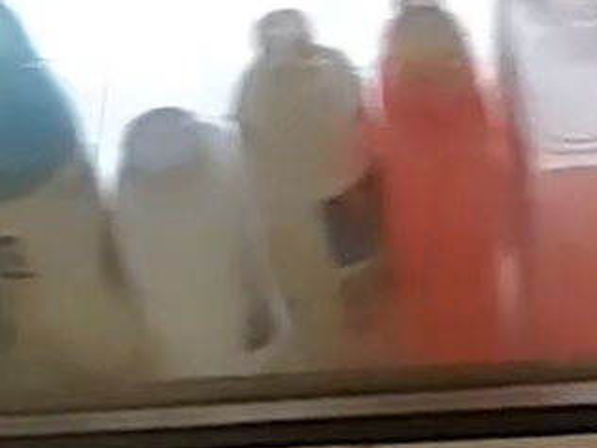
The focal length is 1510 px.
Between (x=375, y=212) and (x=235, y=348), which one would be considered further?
(x=235, y=348)

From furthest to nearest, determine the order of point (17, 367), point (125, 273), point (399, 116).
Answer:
point (17, 367), point (125, 273), point (399, 116)

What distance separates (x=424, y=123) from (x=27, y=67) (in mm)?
131

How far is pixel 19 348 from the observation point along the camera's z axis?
0.591 meters

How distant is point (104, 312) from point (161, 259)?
40 millimetres

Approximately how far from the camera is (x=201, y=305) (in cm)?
55.9

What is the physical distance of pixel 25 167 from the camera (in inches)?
20.05

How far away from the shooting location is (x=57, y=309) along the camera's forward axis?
22.32 inches

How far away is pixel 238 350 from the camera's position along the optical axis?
1.888 feet

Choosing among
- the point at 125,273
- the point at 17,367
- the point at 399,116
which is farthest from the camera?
the point at 17,367

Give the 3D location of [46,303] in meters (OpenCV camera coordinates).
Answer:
(-0.093, 0.029, 0.565)

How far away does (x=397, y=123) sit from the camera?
1.570ft

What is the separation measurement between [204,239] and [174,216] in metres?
0.016

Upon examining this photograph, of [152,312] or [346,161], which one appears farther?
[152,312]

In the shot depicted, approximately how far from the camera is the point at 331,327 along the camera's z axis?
564 millimetres

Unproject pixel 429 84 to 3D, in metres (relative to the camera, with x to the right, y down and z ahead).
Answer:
(0.041, -0.044, 0.472)

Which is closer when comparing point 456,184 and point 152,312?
point 456,184

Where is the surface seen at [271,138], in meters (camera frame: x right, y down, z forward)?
(-0.009, -0.028, 0.490)

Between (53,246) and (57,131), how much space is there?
0.150 feet

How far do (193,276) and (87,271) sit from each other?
3.8cm

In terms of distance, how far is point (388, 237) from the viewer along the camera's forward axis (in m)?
0.515

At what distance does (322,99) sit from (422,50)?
0.127ft

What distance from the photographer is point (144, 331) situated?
57.6cm
